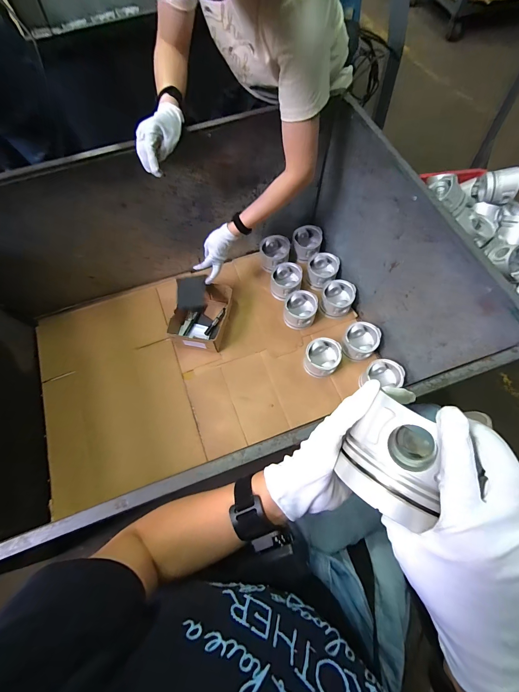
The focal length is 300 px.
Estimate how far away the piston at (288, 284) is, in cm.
103.1
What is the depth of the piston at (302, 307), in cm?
97.4
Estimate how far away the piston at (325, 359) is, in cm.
90.4
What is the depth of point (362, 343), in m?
0.867
